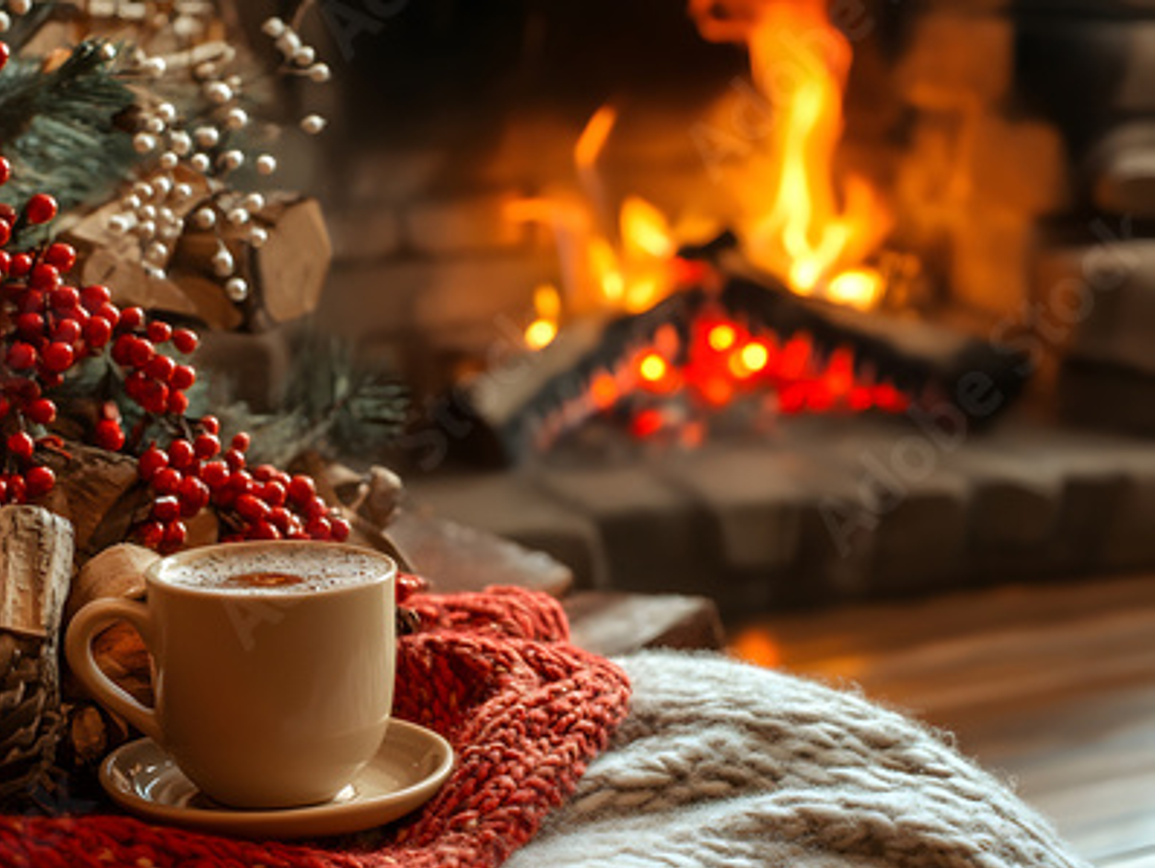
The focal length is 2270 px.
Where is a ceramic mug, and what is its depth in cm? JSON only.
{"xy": [259, 666], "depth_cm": 82.6}
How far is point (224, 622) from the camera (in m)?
0.822
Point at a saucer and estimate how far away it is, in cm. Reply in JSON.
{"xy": [338, 817], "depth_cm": 83.9}
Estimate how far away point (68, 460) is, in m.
0.997
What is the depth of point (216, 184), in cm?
114.9
